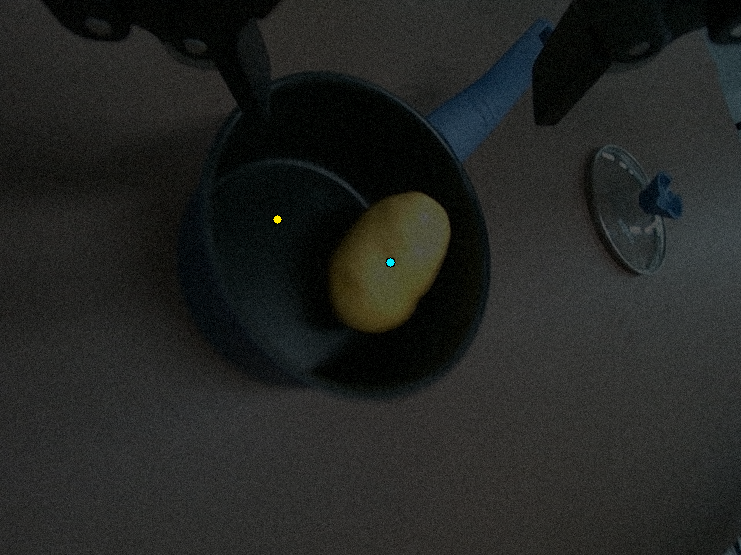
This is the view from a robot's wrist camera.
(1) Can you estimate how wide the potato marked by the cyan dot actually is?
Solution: 61 millimeters
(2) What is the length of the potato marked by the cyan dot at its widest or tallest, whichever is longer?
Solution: 91 millimeters
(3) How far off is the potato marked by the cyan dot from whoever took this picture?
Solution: 258 millimeters
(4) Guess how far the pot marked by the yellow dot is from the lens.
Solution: 283 millimeters
